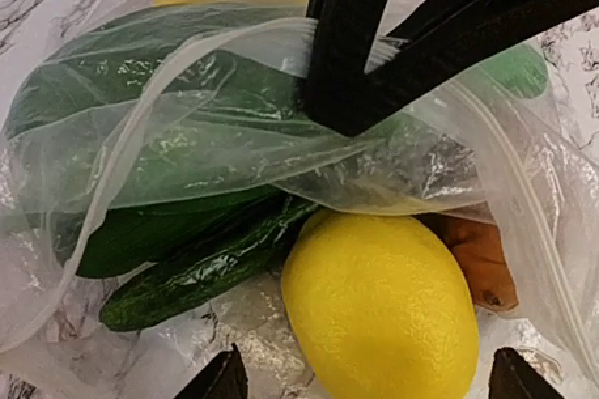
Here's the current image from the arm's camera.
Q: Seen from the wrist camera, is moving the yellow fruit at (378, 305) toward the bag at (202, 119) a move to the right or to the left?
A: left
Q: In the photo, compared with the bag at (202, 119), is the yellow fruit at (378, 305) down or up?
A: down
